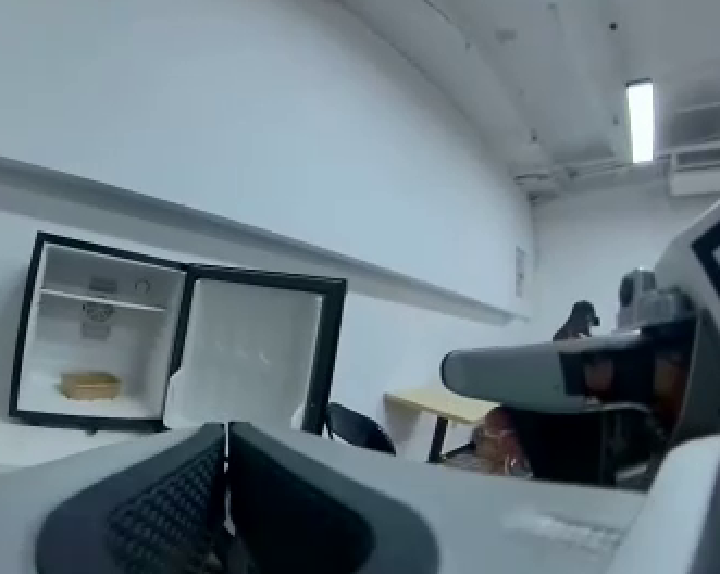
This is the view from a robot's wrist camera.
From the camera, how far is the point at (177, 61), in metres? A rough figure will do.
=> 0.96 m
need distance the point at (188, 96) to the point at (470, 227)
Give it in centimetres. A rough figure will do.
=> 252 cm
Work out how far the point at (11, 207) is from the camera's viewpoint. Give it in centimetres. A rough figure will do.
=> 65 cm
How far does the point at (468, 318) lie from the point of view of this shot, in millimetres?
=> 3277 mm
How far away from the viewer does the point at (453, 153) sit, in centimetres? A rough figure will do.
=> 275 cm
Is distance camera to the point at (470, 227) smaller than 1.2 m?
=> no
